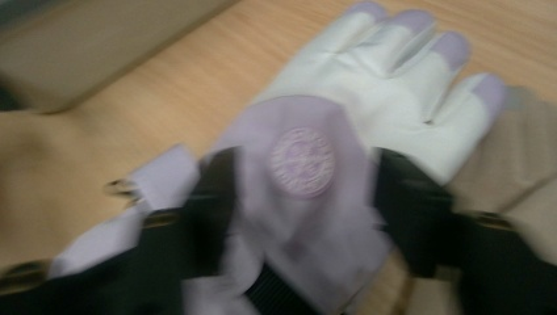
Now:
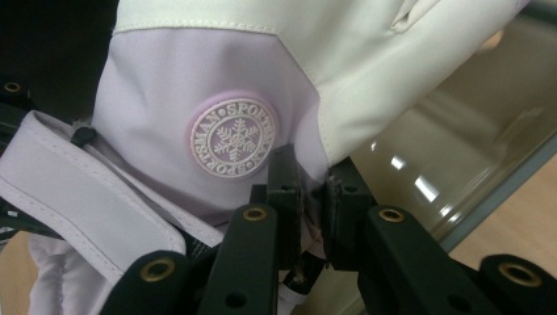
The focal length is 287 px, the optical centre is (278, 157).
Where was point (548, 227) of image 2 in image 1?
[260, 18]
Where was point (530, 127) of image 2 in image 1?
out of view
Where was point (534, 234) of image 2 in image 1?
[252, 21]
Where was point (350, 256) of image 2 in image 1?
on the gripper
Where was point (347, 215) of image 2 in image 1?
moved
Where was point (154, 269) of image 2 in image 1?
on the gripper
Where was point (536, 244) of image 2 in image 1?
[252, 25]
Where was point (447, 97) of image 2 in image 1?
out of view
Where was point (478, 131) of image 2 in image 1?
out of view
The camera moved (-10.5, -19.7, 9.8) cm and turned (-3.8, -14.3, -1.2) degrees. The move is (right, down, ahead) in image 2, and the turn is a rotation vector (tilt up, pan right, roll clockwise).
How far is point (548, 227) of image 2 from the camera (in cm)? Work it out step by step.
Same point in image 1: (260, 18)
Lens distortion: small
With the camera's turn undone = (260, 18) rotated by (3.8, 14.3, 1.2) degrees = (336, -9)
Disparity in y = -9 - 227 = -236 px
Pixels from centre = -9 - 157 = -166 px
Depth = (focal length × move down - pixels from centre × move ahead) / disparity = (287 × (-19.7) - (-166) × 9.8) / (-236) = (-5653.9 - (-1626.8)) / (-236) = -4027.1 / (-236) = 17.1 cm
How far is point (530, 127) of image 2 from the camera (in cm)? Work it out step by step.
Same point in image 1: out of view, so can't triangulate
Depth ≈ 19.4 cm
